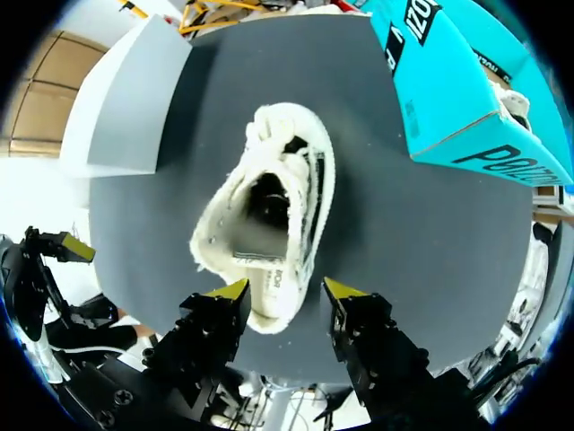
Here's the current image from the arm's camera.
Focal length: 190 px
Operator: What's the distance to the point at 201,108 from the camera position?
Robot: 249 millimetres
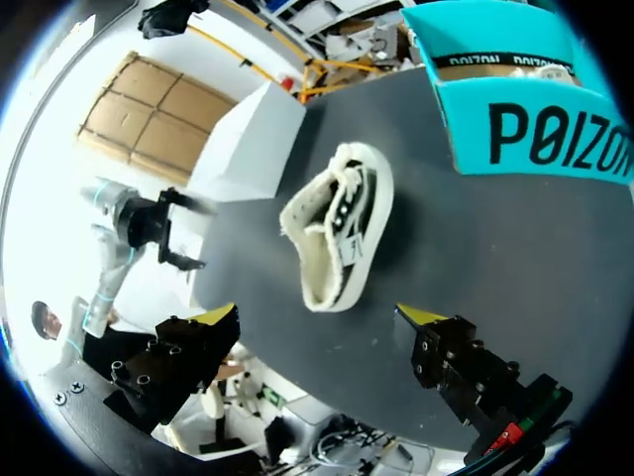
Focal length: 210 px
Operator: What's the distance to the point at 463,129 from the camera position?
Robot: 158 millimetres
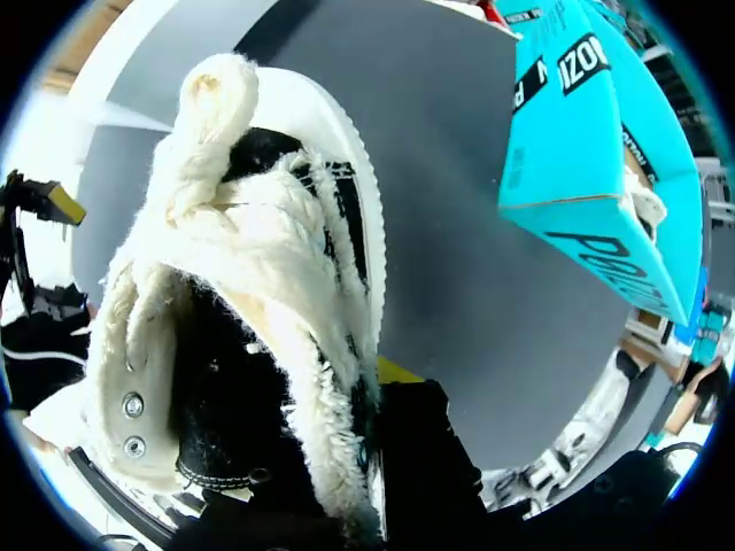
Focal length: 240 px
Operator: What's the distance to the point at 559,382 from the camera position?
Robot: 267 millimetres
